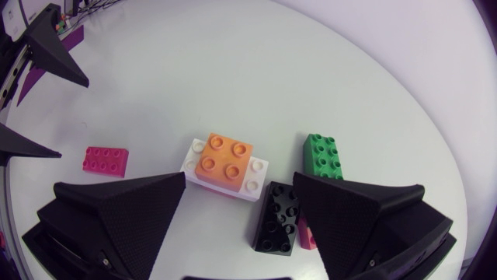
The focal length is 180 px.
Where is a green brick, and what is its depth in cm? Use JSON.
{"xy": [321, 162], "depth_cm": 15.0}
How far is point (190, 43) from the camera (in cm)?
27.6
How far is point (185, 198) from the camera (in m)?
0.152
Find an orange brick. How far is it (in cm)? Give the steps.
Pixel: (225, 158)
Edges: (201, 155), (246, 169)
Size in the image = √((246 − 201)² + (169 − 155)²) = 47 px
Physical size ≈ 3.0 cm
Depth = focal length × physical size ÷ size in the image = 180 × 3.0 ÷ 47 = 11.5 cm
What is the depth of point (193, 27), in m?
0.308
